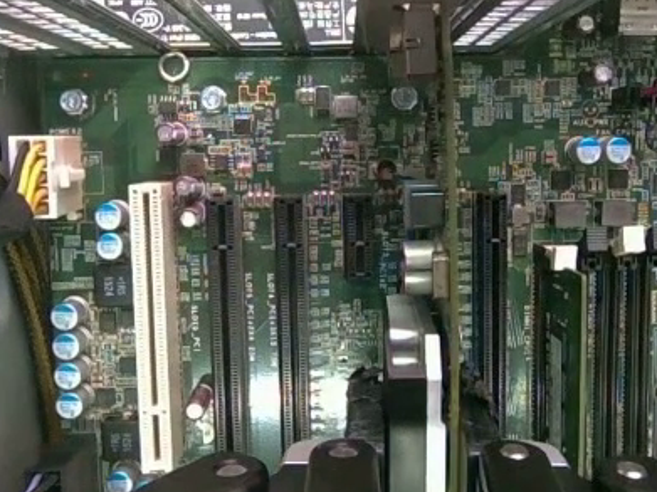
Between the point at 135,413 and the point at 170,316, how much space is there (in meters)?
0.035

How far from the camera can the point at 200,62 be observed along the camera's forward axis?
0.201m

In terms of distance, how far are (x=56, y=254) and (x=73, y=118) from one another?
4.2 cm

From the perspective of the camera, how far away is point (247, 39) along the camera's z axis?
0.614 ft

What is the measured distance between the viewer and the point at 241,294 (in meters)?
0.211

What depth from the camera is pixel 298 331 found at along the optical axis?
0.696ft

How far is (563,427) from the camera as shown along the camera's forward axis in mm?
199

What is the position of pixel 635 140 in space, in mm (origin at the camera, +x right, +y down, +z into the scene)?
(98, -34, 201)

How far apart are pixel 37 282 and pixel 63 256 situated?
0.034 ft

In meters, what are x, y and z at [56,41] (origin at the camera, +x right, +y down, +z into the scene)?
(-0.070, -0.053, 0.171)

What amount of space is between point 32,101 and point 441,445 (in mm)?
161

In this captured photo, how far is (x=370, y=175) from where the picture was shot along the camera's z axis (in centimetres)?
20.5

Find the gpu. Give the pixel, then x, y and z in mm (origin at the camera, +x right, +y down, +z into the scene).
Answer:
[415,346], at (18, 21, 139)

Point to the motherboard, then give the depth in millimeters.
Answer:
(283,123), 203 millimeters

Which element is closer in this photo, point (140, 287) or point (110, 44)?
point (110, 44)

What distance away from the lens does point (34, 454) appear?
0.214m

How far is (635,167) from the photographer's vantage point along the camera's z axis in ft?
0.664

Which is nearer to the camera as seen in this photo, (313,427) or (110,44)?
(110,44)
